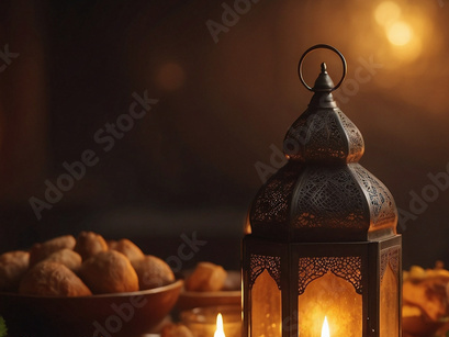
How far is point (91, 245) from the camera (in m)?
3.17
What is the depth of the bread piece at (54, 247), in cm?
313.1
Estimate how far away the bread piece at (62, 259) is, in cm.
304.3
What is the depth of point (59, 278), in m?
2.94
